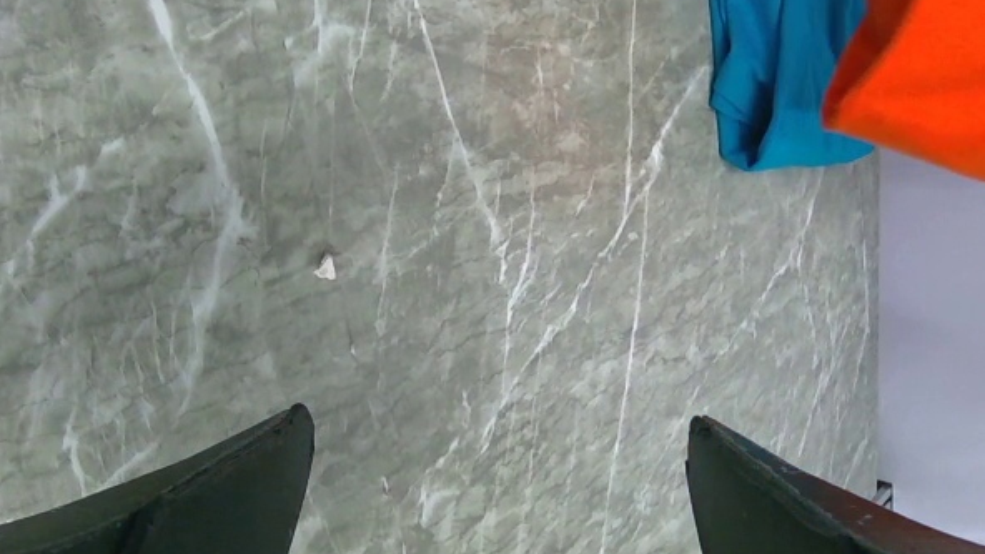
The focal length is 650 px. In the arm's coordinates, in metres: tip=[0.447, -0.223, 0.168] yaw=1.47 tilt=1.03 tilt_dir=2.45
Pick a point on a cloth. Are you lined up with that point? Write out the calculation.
Cloth: pixel (786, 4)
Spot straight below the gripper: (256, 366)
Gap right in the picture ≈ 0.315 m
Gap up in the picture ≈ 0.216 m
Picture right, in the arm's axes = (cos(yaw), sin(yaw)) = (cos(1.47), sin(1.47)) = (0.101, 0.995)
Picture up, in the arm's axes = (-sin(yaw), cos(yaw)) = (-0.995, 0.101)
Move = gap right · picture right + gap up · picture up = 0.315 · (0.101, 0.995) + 0.216 · (-0.995, 0.101) = (-0.183, 0.335) m
Goal = tip + move = (0.447, -0.223) + (-0.183, 0.335) = (0.264, 0.112) m
Distance to move = √((-0.183)² + 0.335²) = 0.382 m
Lined up (within 0.02 m)? 0.382 ≥ 0.02, so no
